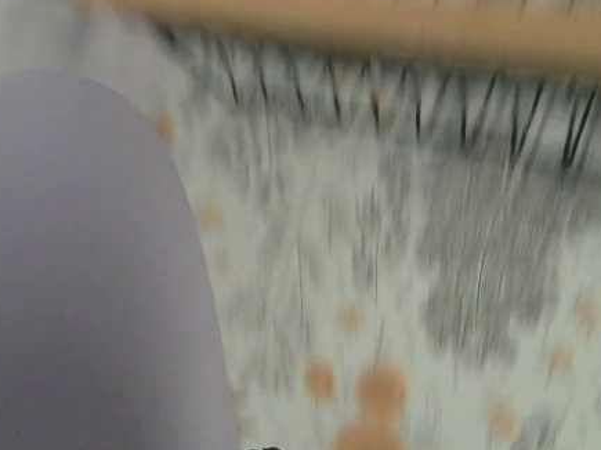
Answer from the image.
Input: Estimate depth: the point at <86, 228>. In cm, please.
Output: That's 9.0 cm.
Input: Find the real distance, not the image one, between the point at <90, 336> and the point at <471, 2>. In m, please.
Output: Estimated: 0.172 m.
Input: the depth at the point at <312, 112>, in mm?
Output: Estimated at 441 mm.
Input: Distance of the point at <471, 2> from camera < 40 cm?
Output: yes
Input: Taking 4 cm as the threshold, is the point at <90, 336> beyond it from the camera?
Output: yes
